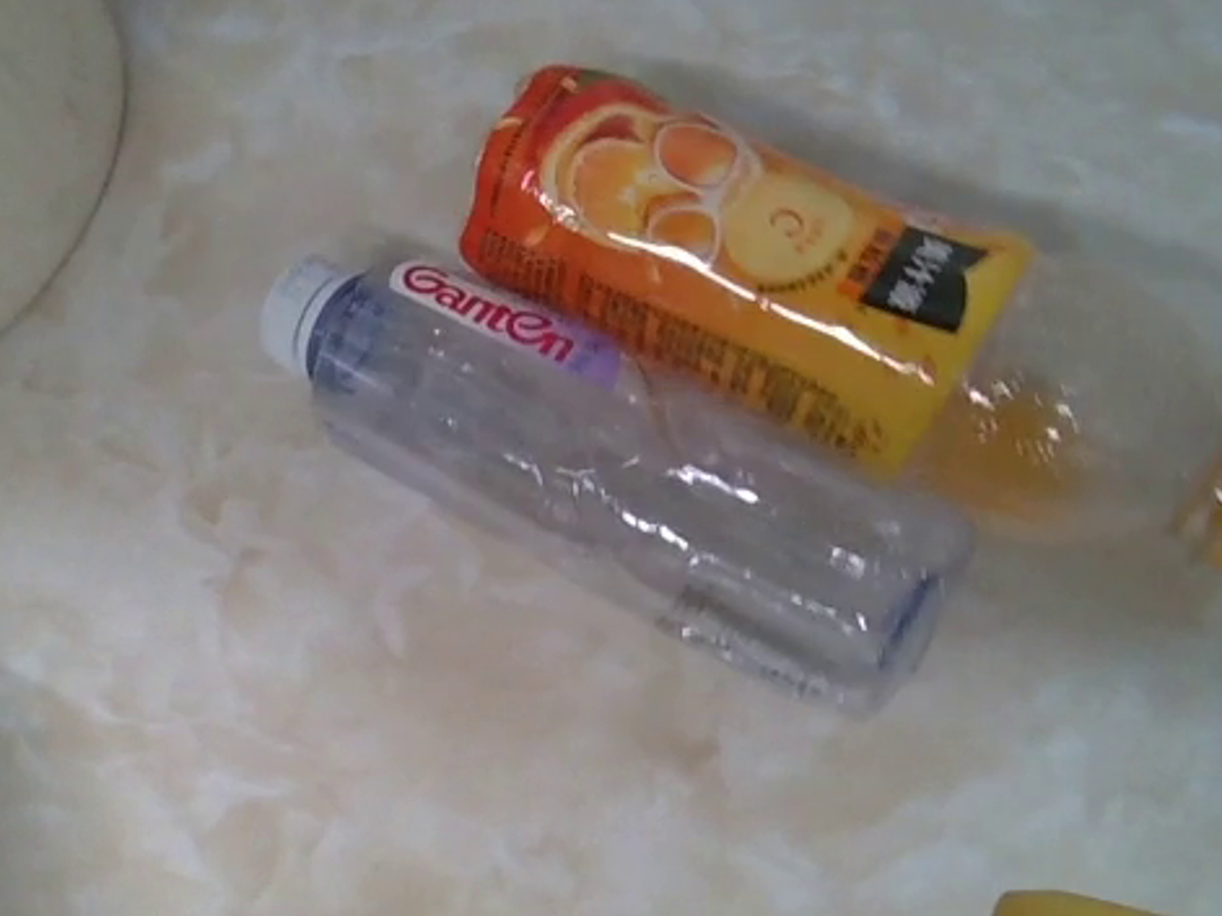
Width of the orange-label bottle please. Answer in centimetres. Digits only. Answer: 5.3
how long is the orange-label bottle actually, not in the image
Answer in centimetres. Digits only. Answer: 12.0
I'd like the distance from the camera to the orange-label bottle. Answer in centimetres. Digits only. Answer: 22.0
